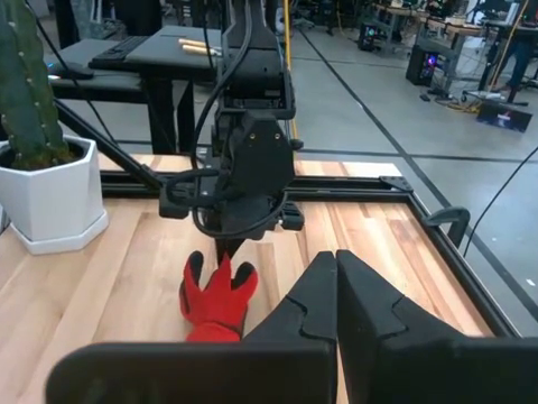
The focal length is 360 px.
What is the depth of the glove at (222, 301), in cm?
46.4
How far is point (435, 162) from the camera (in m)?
3.072
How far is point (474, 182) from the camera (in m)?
2.841
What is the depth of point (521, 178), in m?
2.955
